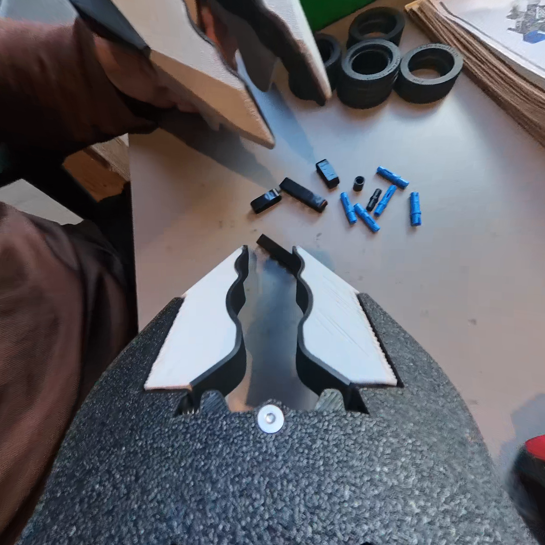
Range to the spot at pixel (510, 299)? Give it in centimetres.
13.1 centimetres.

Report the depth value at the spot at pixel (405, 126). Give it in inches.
6.8 inches.

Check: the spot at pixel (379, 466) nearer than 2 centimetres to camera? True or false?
False.

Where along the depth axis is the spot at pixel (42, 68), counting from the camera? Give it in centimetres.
19.9 centimetres.

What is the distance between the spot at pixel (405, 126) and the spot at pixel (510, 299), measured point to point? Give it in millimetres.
138 millimetres.

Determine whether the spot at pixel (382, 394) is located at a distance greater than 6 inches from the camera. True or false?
False.

